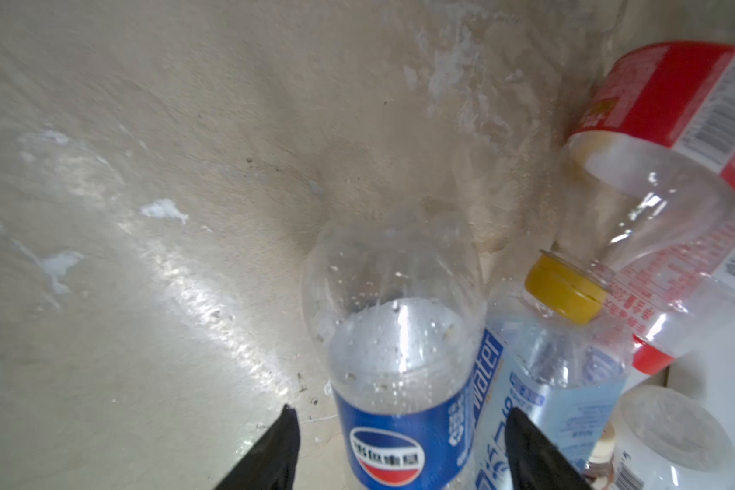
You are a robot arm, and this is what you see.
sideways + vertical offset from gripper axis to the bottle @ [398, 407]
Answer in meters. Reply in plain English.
Relative to where the gripper currently aims, the bottle @ [398, 407] lies 0.002 meters left and 0.009 meters up.
